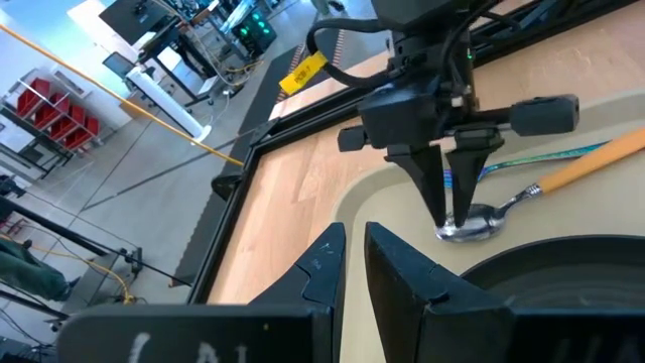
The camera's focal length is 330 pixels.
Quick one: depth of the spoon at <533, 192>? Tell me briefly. The distance from the camera to the spoon at <533, 192> is 29.5 centimetres.
